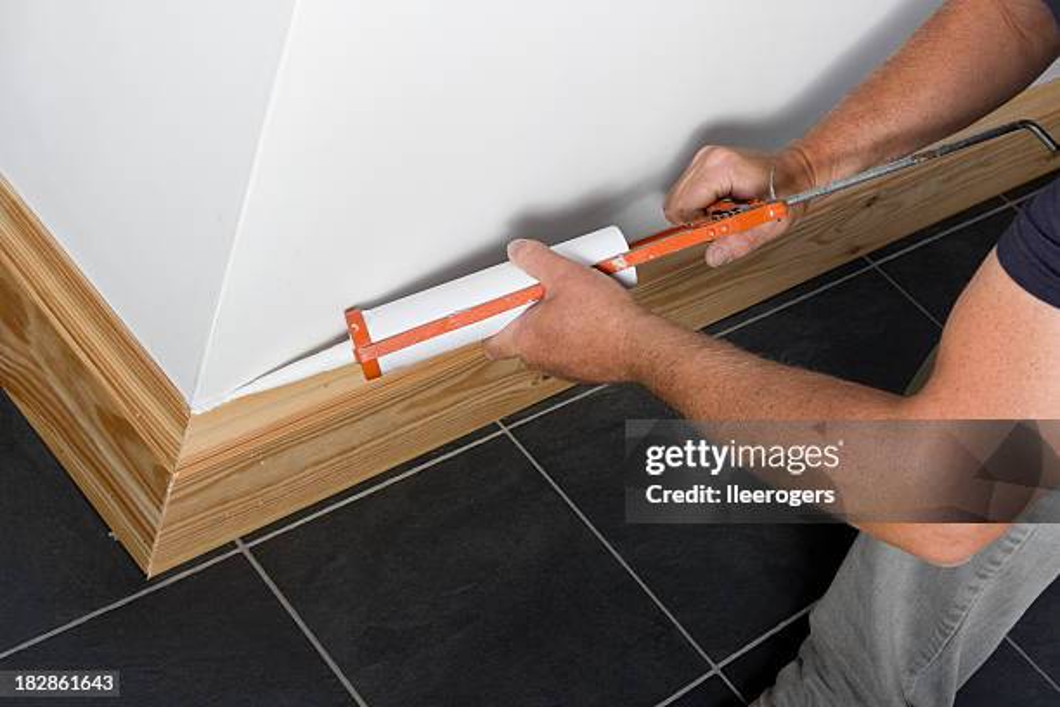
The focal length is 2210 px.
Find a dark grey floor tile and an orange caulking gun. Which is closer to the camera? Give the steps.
Dark grey floor tile: pixel (683, 557), depth ≈ 180.8 cm
Orange caulking gun: pixel (664, 245), depth ≈ 157.5 cm
Depths: 157.5 < 180.8
Closer: orange caulking gun
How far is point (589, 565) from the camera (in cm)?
177.9
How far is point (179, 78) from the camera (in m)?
1.401
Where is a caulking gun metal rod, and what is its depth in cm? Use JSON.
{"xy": [925, 158], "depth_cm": 162.5}
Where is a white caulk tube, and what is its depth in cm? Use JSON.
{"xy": [439, 309], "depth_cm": 156.1}
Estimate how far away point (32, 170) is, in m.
1.614
